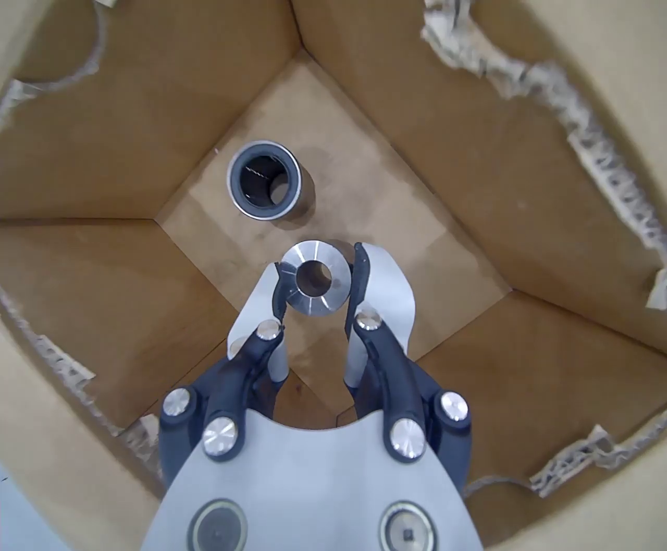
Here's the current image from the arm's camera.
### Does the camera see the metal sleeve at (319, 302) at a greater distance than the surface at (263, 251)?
No.

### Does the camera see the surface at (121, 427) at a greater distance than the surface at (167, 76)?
No.

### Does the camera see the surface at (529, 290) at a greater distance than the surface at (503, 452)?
Yes.

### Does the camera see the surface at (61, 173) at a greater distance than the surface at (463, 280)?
No.

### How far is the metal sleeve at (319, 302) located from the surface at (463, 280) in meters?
Roughly 0.165 metres.

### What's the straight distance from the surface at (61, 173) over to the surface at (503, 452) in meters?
Roughly 0.301 metres.

